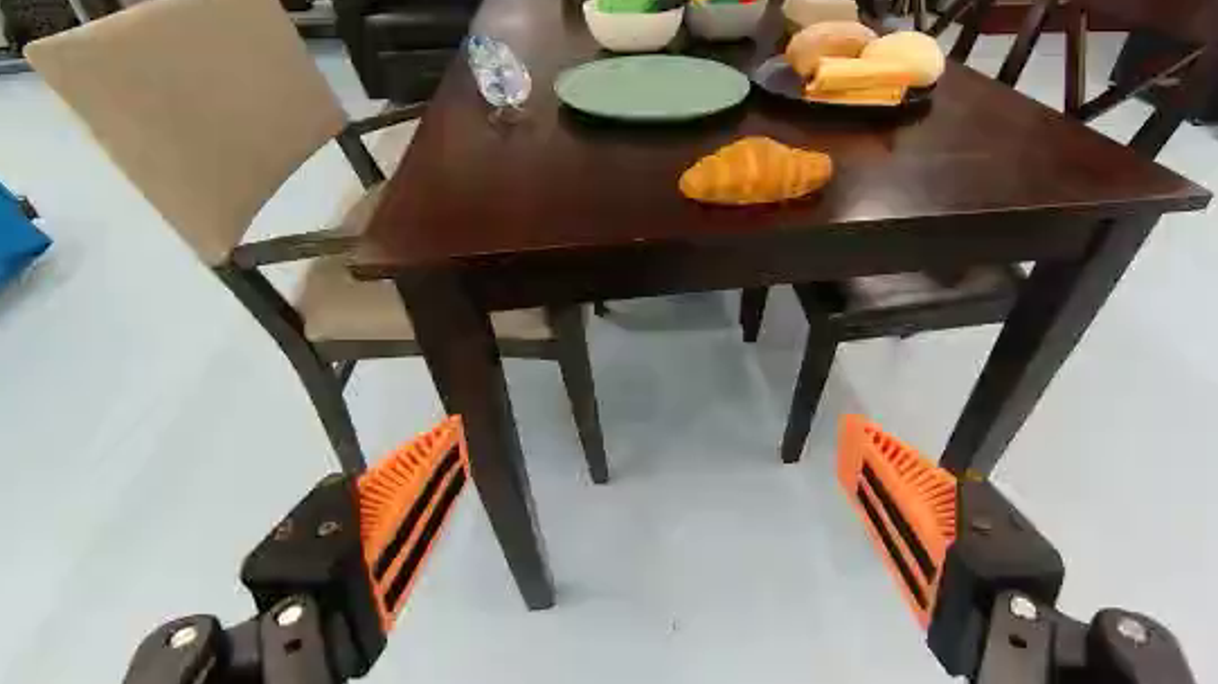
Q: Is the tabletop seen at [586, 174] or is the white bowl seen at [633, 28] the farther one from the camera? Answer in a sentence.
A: Comparing how far the tabletop seen at [586, 174] and the white bowl seen at [633, 28] are from the camera, the farther is the white bowl.
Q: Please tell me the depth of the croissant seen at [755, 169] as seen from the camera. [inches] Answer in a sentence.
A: Measured from the camera, the croissant seen at [755, 169] is 18.5 in away.
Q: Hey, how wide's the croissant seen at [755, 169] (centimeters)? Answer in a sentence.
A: Side to side, the width of the croissant seen at [755, 169] is about 6.2 cm.
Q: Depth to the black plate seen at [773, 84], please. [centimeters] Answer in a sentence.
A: Along the camera's viewing axis, the black plate seen at [773, 84] is 74.1 cm out.
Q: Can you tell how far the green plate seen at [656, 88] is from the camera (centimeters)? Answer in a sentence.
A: The distance between the lens and the green plate seen at [656, 88] is 72.2 cm.
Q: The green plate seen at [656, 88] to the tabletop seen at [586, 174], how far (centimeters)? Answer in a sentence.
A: A straight line from the green plate seen at [656, 88] to the tabletop seen at [586, 174] would be 26.0 cm long.
